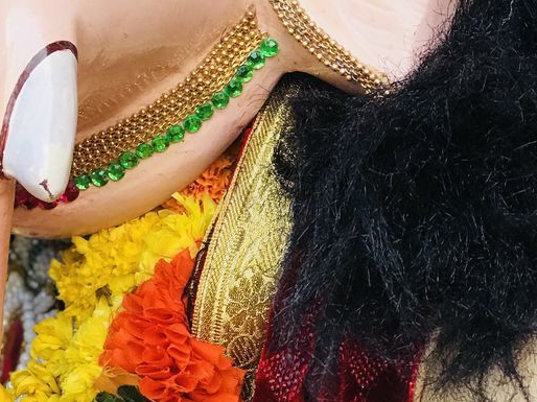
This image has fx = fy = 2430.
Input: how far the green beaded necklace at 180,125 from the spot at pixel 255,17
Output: 0.07 meters
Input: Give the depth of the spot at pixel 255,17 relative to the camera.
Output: 1.29 meters
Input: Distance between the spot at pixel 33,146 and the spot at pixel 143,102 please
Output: 0.13 meters
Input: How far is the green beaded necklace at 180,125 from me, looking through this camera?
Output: 1.29 meters
